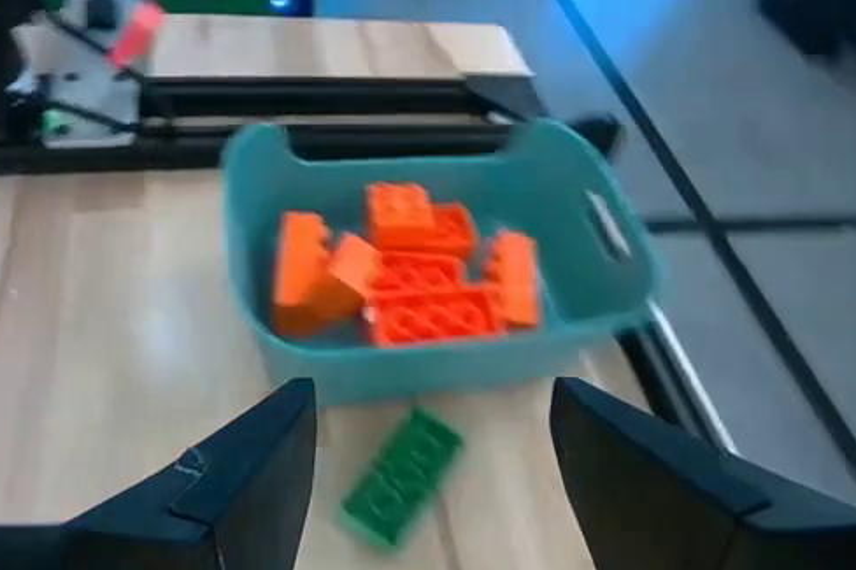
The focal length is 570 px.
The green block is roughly 3 centimetres across.
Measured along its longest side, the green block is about 7 centimetres.
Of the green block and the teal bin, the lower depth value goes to the green block.
